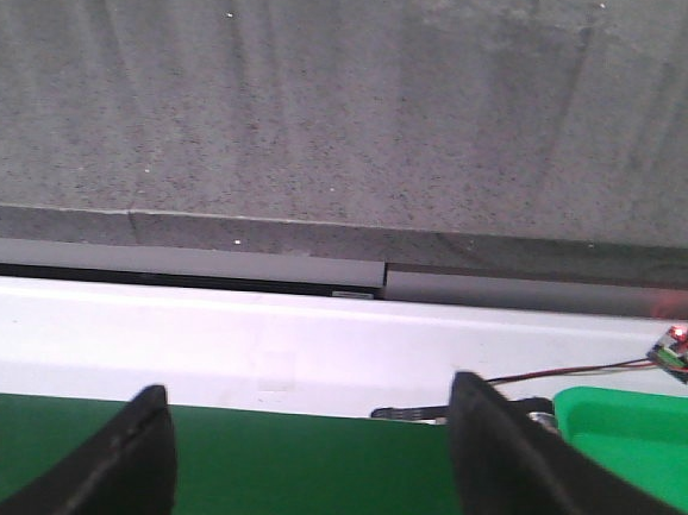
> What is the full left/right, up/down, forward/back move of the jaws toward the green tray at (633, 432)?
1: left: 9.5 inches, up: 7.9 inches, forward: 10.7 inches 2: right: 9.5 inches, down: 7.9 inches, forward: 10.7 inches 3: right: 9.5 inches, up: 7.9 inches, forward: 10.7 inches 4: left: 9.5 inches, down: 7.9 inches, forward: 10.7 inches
2
